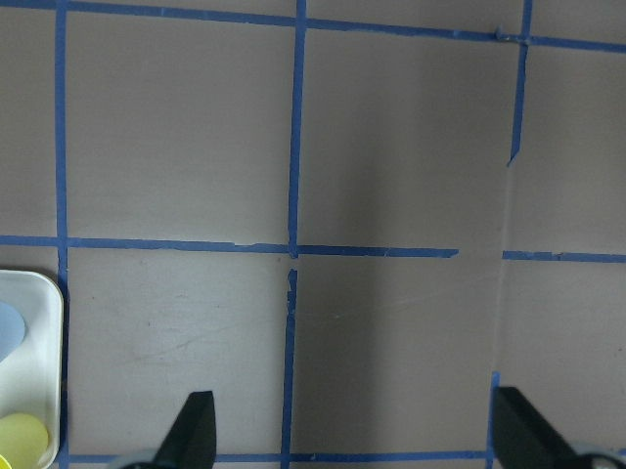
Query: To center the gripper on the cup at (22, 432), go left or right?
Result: left
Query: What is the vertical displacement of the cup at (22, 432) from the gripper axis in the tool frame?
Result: 172 mm down
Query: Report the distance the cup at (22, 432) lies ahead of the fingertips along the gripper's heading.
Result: roughly 272 mm
